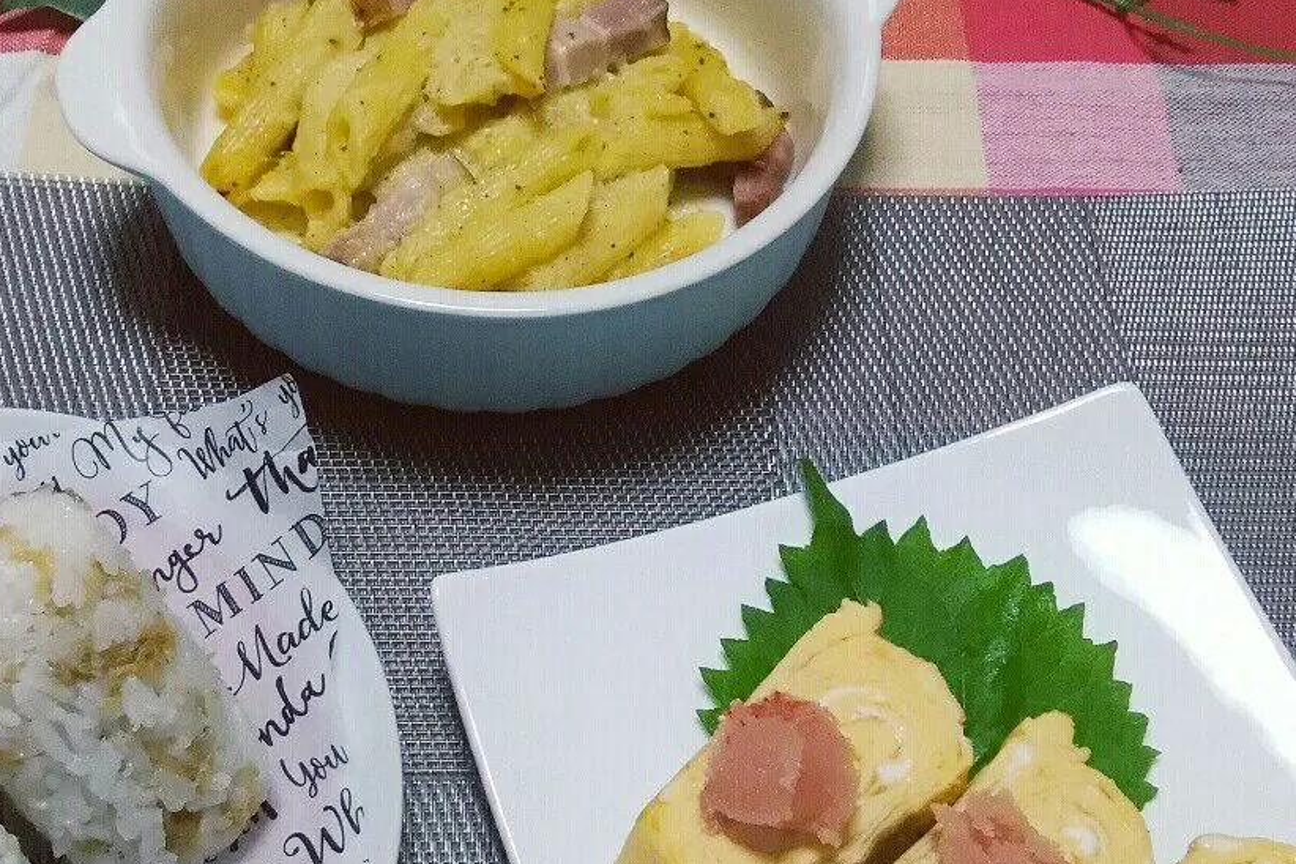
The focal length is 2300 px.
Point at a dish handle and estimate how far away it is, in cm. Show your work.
Location: (98, 96)
Opposite edges: (78, 27), (120, 167)
Size in pixels = sqrt((120 - 78)^2 + (167 - 27)^2) = 146 px
True size ≈ 3.0 cm
Distance from the camera = focal length * true size / size in pixels = 2300 * 3.0 / 146 = 47.3 cm
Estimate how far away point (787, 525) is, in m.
0.475
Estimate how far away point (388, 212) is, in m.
0.497
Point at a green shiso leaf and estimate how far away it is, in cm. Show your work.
Location: (945, 631)
Opposite edges: (781, 574), (1147, 722)
Size in pixels = sqrt((1147 - 781)^2 + (722 - 574)^2) = 395 px
True size ≈ 7.9 cm
Distance from the camera = focal length * true size / size in pixels = 2300 * 7.9 / 395 = 46.0 cm
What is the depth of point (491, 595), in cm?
46.0
